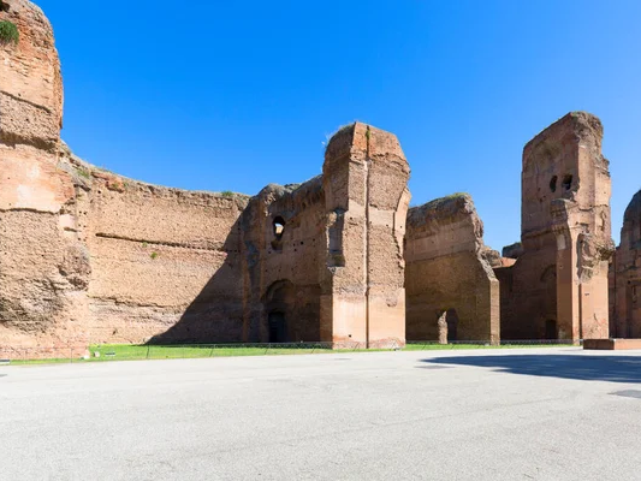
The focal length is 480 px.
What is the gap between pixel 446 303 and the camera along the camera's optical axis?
2253 cm

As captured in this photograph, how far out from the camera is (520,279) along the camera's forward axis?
25.0m

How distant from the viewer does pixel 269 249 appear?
23867 millimetres

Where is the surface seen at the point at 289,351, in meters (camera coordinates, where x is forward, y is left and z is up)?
(14.68, 0.96, -3.40)

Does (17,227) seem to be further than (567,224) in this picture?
No

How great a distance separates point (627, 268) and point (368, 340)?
75.1ft

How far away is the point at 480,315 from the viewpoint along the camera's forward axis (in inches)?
813

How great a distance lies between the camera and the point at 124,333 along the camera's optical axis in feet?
68.0

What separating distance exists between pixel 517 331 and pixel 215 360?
18572 millimetres

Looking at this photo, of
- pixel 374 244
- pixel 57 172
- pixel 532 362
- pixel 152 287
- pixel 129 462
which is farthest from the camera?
pixel 152 287

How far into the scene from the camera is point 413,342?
2301 cm

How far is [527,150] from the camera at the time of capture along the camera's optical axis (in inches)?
1033

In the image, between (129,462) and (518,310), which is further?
(518,310)

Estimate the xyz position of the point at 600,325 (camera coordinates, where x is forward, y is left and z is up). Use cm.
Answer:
(2198, -1291, -391)

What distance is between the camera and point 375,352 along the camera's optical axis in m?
14.2

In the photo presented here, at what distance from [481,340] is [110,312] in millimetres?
15822

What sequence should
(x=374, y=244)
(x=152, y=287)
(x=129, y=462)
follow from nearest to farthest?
(x=129, y=462) < (x=374, y=244) < (x=152, y=287)

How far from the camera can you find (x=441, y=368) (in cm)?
877

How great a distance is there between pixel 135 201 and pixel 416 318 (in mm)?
14538

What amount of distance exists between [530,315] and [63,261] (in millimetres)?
21231

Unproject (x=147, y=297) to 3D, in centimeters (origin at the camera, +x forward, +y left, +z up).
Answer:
(2154, 775, -256)

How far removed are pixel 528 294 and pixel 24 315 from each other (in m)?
21.9

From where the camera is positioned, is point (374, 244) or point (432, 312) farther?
point (432, 312)
